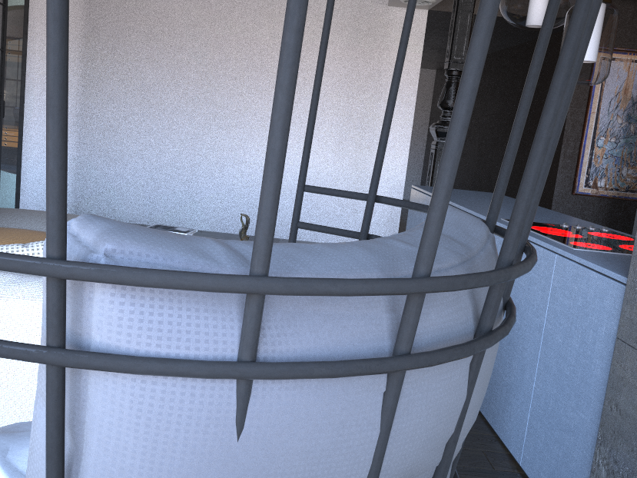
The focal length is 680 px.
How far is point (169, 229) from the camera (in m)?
4.011
